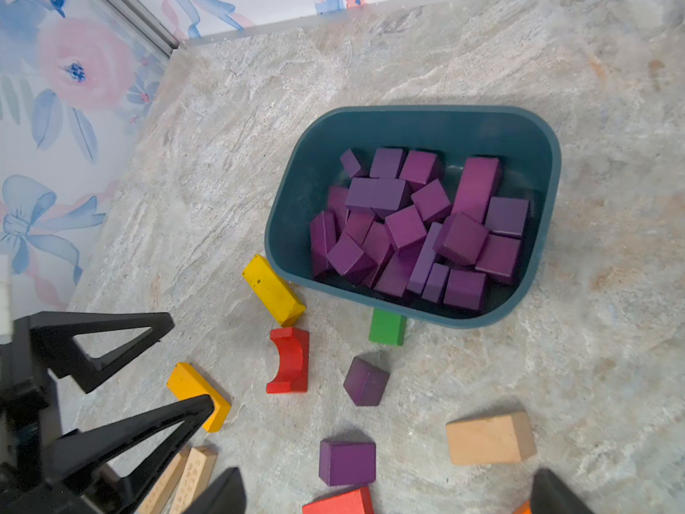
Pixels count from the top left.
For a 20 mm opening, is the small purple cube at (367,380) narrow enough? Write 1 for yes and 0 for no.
0
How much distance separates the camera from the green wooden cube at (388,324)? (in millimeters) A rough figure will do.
321 mm
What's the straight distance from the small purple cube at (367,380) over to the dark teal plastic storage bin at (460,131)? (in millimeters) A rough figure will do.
212 mm
